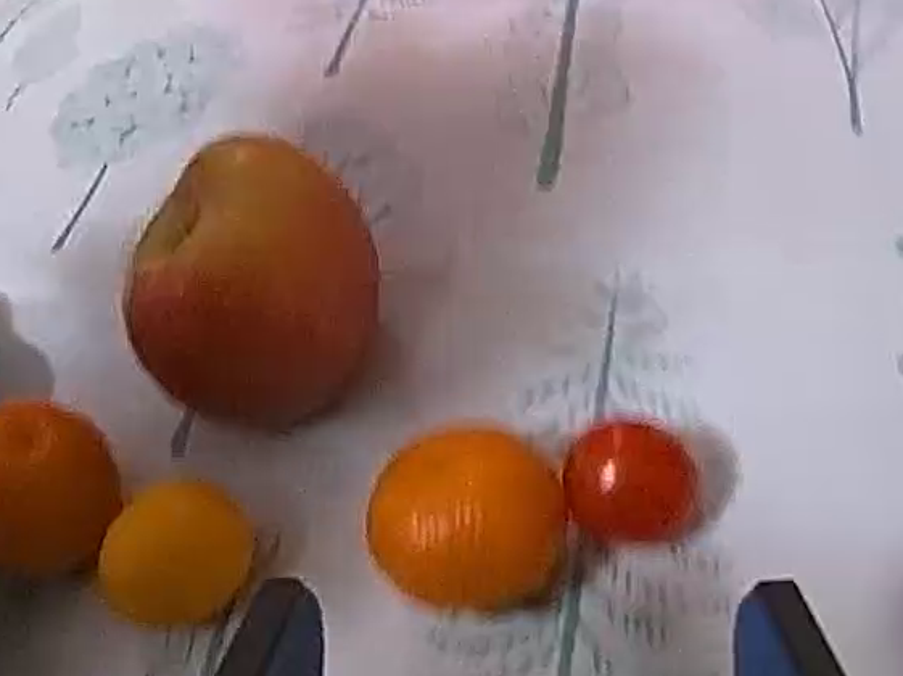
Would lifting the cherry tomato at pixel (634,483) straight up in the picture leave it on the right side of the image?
yes

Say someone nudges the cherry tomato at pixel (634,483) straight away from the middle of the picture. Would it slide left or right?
right

